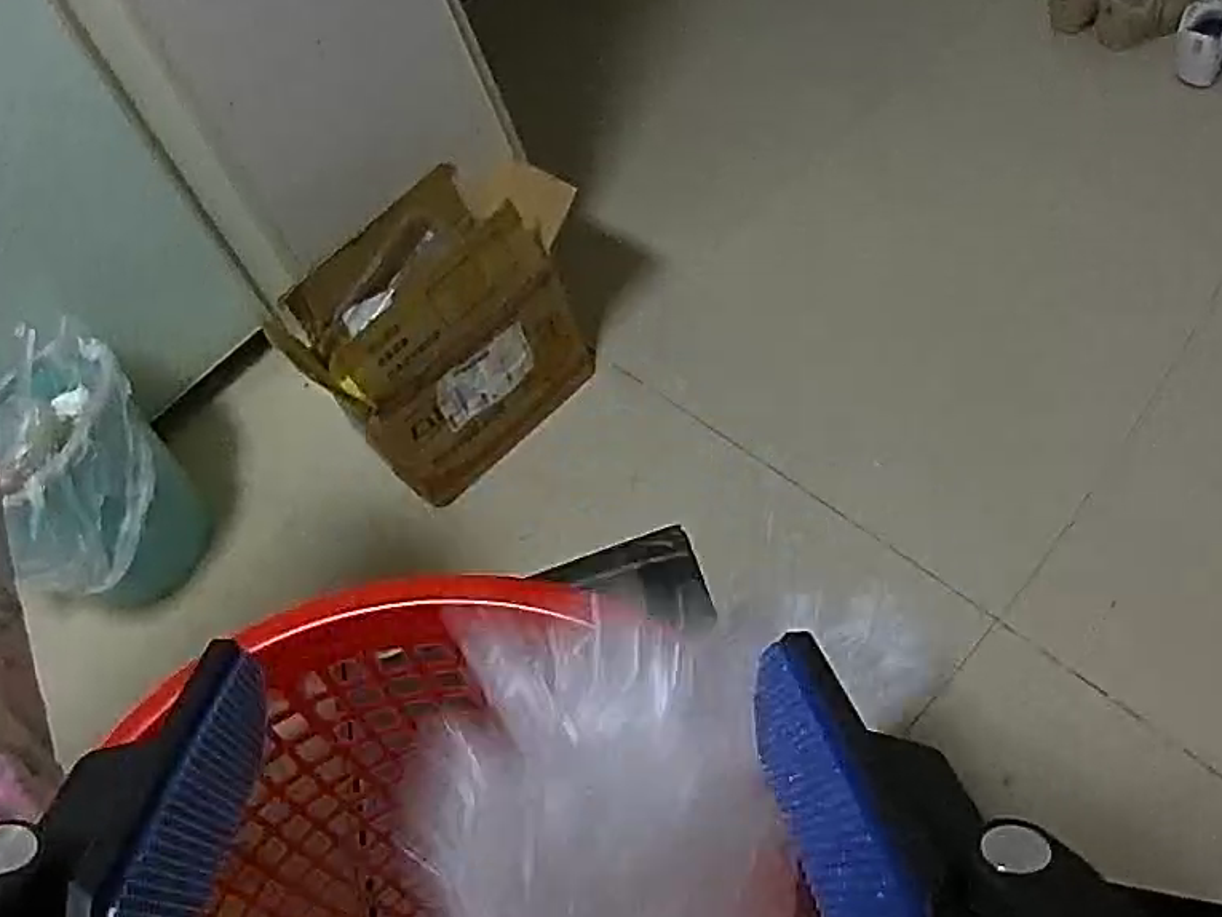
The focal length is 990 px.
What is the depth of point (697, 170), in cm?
138.0
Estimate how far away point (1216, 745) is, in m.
0.667
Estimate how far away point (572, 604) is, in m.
0.224
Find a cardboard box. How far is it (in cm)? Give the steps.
Position in the image: (443, 329)
Edges: (351, 414), (561, 223)
Span in the image = √((561 - 351)² + (414 - 223)²) = 284 px
True span ≈ 30.8 cm
Depth = focal length · true span / span in the image = 990 · 30.8 / 284 = 107.4 cm
